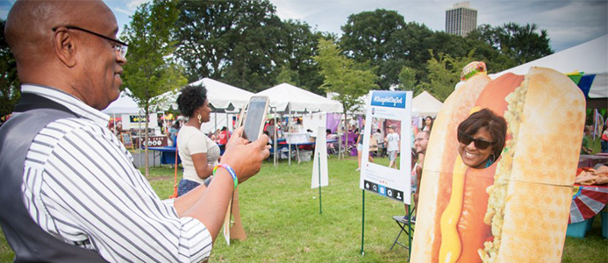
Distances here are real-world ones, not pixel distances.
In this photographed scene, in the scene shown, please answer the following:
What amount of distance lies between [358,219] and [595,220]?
484 centimetres

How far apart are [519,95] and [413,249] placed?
147 cm

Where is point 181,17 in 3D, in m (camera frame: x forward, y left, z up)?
(37.03, 13.11, 12.22)

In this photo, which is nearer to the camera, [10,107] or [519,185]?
[519,185]

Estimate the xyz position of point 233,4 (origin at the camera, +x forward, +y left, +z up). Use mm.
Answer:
(38656, 7818, 14121)

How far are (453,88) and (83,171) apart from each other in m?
27.6

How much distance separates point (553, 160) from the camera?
226 cm

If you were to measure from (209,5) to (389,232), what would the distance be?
37.3m

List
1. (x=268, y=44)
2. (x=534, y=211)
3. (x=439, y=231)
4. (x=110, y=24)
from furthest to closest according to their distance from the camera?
(x=268, y=44) → (x=439, y=231) → (x=534, y=211) → (x=110, y=24)

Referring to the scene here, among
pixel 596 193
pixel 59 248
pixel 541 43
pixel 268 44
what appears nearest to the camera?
pixel 59 248

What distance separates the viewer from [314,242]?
5.58 meters

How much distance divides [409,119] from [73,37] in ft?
11.0

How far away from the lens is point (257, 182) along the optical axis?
10.3m

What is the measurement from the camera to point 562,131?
2.26m

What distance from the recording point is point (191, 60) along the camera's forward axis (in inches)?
1502

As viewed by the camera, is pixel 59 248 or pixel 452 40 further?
pixel 452 40

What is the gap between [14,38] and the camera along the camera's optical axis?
0.99 meters

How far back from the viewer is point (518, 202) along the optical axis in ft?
7.72

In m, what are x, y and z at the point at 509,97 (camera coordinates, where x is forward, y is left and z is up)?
(2.57, -1.52, 0.25)

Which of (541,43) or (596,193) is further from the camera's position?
(541,43)

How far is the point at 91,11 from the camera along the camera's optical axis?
3.39 ft

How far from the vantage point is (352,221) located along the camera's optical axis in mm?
6633

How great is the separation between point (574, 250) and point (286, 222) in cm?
461
